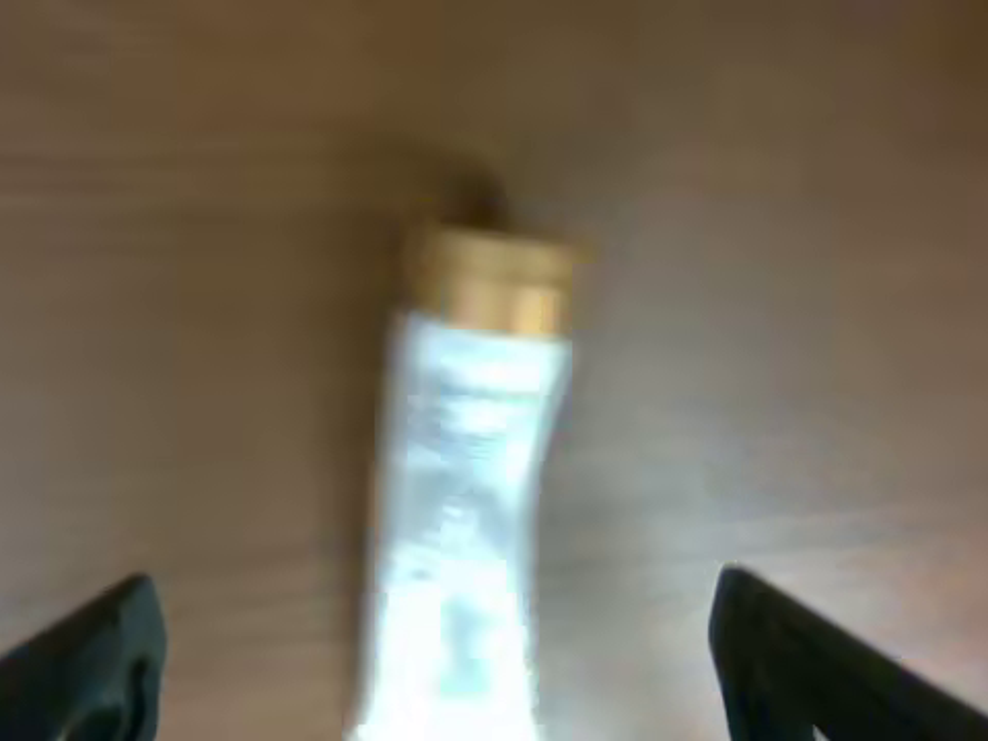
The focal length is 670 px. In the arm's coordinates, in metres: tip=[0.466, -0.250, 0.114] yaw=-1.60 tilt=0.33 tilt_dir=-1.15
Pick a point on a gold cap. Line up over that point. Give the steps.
Gold cap: at (492, 276)
Where the gripper would land: (322, 365)
Gap right in the image: about 0.041 m
Gap up in the image: about 0.031 m
Image right, in the arm's axes = (cos(yaw), sin(yaw)) = (cos(-1.60), sin(-1.60)) = (-0.029, -1.000)
Image up, in the arm's axes = (-sin(yaw), cos(yaw)) = (1.000, -0.029)
Move = gap right * image right + gap up * image up = 0.041 * (-0.029, -1.000) + 0.031 * (1.000, -0.029) = (0.030, -0.042) m
Target = tip + move = (0.466, -0.250) + (0.030, -0.042) = (0.496, -0.292) m
Distance to move = sqrt(0.030^2 + (-0.042)^2) = 0.052 m
Already lined up (within 0.02 m)? 0.052 >= 0.02, so no
